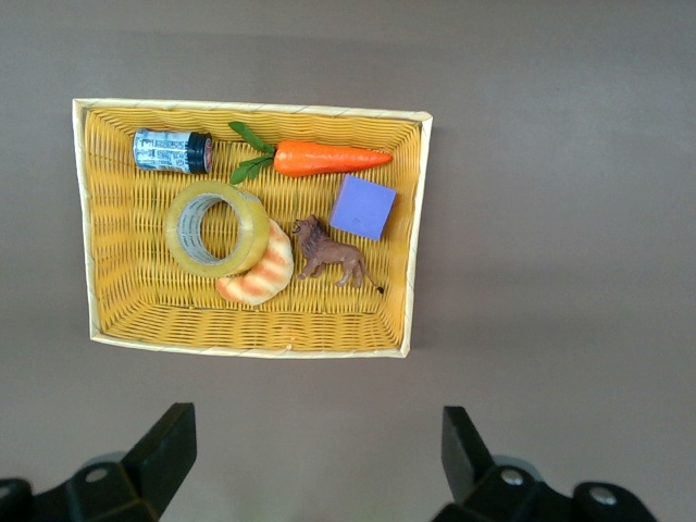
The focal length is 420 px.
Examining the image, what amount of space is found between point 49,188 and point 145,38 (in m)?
0.222

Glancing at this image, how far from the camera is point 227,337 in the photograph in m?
0.526

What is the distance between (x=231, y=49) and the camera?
50.3 centimetres

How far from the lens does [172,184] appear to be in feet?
1.733

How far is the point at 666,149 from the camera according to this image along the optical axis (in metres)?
0.547

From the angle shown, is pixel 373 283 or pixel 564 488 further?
pixel 564 488

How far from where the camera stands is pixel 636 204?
1.835 feet

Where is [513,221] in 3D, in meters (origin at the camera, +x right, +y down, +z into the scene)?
(0.216, -0.055, 0.557)

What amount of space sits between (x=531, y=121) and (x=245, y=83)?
0.361 m

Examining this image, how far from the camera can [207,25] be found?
0.497 metres

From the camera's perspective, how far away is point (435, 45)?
0.511m

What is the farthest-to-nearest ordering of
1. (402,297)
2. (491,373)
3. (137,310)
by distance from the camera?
1. (491,373)
2. (137,310)
3. (402,297)

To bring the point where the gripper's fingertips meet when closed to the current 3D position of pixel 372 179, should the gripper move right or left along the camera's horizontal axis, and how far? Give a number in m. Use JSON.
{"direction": "right", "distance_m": 0.038}

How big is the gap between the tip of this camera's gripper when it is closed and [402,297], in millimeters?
353

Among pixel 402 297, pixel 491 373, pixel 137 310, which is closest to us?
pixel 402 297

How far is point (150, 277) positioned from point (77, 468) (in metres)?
0.310

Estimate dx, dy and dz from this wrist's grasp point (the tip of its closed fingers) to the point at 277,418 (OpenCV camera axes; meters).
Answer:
(-0.093, 0.162, 0.435)

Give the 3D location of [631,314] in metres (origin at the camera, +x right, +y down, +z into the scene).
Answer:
(0.396, 0.074, 0.589)

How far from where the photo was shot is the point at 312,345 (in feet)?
1.716

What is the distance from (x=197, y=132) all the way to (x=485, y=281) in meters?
0.412

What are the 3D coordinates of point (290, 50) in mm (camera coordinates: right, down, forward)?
(-72, -256, 506)

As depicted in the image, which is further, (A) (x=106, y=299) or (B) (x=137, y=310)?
(B) (x=137, y=310)

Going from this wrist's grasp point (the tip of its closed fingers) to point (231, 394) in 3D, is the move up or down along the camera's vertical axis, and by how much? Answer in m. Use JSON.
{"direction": "down", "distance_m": 0.125}

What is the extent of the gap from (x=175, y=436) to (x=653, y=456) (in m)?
0.757

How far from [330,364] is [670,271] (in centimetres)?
49.1

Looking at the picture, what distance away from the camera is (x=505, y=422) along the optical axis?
24.15 inches
